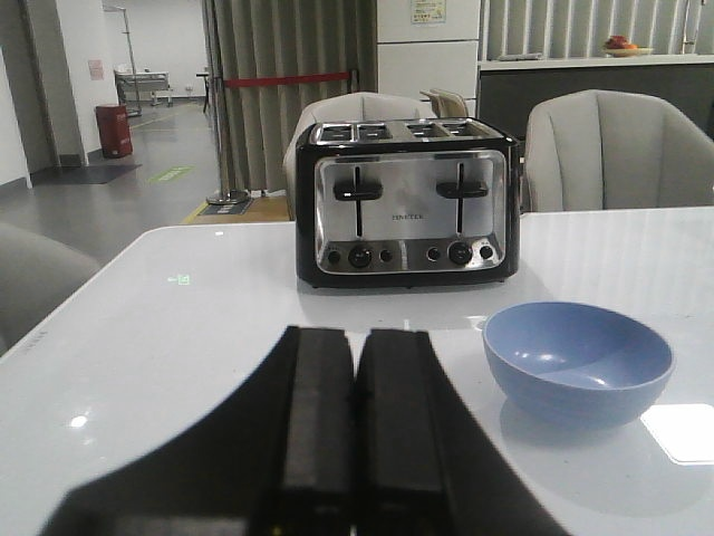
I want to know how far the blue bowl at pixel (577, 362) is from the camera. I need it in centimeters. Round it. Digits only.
47
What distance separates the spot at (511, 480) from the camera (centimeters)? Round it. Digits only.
7
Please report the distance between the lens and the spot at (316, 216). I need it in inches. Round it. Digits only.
24
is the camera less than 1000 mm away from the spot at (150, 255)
yes
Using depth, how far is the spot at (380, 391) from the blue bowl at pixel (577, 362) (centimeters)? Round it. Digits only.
43
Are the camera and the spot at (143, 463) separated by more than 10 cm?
no
